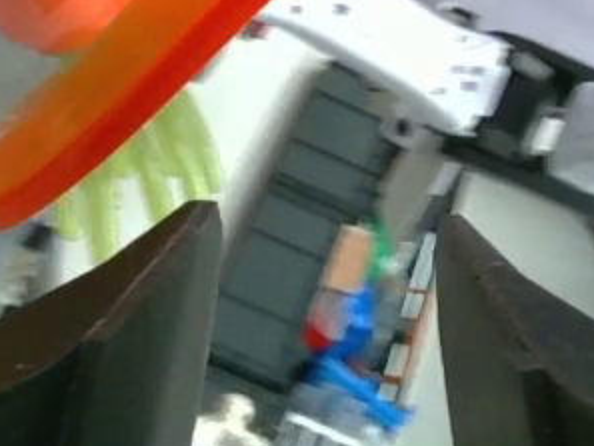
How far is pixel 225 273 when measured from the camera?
7.931 feet

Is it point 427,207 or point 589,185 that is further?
point 427,207

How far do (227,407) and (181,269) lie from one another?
1107mm

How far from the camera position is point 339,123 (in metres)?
2.684

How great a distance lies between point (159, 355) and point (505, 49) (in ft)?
1.375

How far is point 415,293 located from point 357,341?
470 millimetres

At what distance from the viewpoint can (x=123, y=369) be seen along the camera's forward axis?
94 mm

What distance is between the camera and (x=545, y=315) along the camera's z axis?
9.2 cm

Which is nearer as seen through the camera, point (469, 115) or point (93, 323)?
point (93, 323)

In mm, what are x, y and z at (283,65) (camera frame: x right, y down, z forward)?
(-49, -566, 2772)

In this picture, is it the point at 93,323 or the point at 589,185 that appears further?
the point at 589,185

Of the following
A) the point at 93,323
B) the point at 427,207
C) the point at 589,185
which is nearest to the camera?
the point at 93,323

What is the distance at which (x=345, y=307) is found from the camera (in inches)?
93.76

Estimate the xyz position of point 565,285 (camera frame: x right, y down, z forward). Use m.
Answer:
(1.075, 0.247, 3.113)

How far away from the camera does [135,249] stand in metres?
0.120

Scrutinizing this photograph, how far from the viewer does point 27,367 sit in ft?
0.256

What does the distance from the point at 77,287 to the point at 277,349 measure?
223.1 cm

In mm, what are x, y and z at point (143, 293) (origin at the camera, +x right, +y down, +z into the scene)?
(-19, 9, 102)

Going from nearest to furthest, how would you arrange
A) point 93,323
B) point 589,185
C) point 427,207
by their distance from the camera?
point 93,323 → point 589,185 → point 427,207

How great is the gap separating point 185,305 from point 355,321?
2.302m

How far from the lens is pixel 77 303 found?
9.9 cm

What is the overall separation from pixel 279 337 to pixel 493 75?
189.9 cm

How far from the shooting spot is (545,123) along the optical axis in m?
0.494
